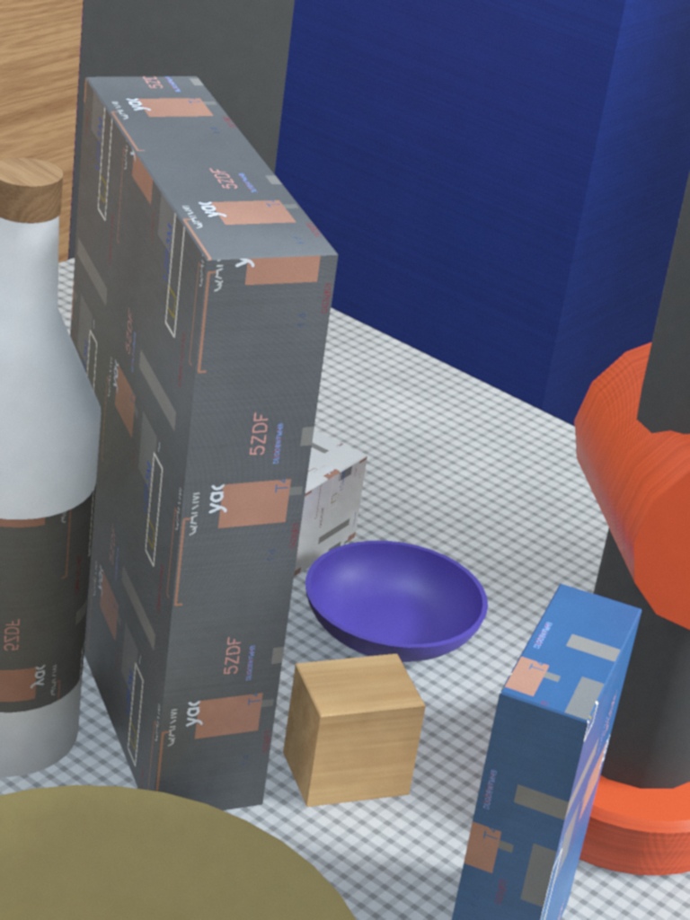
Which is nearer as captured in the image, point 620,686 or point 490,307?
point 620,686

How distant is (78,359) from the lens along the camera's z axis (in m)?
0.860

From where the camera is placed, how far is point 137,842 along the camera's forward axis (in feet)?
2.909

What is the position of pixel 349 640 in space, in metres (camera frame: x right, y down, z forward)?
(0.003, 0.097, 1.028)

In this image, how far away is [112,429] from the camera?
92.9 centimetres

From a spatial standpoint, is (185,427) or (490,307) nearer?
(185,427)

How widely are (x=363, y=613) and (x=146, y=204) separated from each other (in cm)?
32.7

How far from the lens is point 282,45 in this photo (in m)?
4.415

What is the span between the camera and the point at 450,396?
132.4cm

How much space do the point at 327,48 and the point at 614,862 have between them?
5.047 feet

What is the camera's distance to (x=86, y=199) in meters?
0.941

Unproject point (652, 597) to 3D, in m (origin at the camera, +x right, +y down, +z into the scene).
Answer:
(0.136, 0.061, 0.850)

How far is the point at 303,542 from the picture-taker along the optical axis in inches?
43.41

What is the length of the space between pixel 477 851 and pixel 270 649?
0.484ft

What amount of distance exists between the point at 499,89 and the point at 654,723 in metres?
1.353

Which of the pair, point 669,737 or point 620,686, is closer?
point 620,686

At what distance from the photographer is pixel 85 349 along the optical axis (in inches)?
38.05
